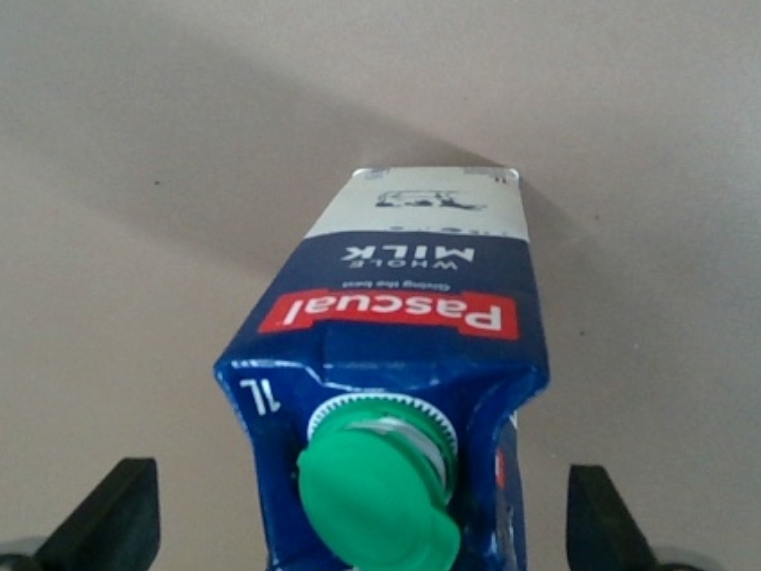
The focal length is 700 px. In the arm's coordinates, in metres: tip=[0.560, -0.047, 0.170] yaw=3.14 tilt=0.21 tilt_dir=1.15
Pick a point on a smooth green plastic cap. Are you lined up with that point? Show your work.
Smooth green plastic cap: pixel (376, 496)
Going straight down, the gripper lands at: (364, 502)
Offset right in the image ≈ 0.008 m
Offset up in the image ≈ 0.023 m
Image right, in the arm's axes = (cos(yaw), sin(yaw)) = (cos(3.14), sin(3.14)) = (-1.000, 0.002)
Image up, in the arm's axes = (-sin(yaw), cos(yaw)) = (-0.002, -1.000)
Move = offset right · image right + offset up · image up = 0.008 · (-1.000, 0.002) + 0.023 · (-0.002, -1.000) = (-0.008, -0.023) m
New position = tip + move = (0.560, -0.047) + (-0.008, -0.023) = (0.552, -0.070) m
Distance to move = √((-0.008)² + (-0.023)²) = 0.024 m
Lined up (within 0.02 m)? 0.024 ≥ 0.02, so no
